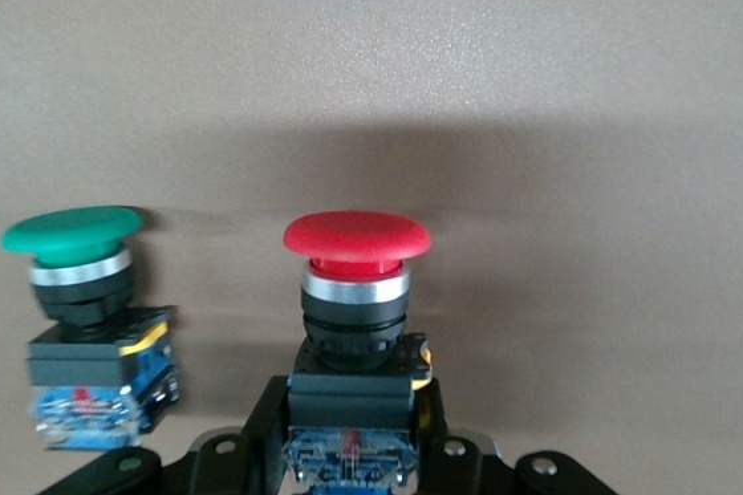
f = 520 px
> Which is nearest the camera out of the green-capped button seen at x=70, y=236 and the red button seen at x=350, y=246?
The red button
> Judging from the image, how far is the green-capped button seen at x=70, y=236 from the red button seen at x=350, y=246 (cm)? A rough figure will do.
~9 centimeters
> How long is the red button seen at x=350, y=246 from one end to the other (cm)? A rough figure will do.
~4 centimeters
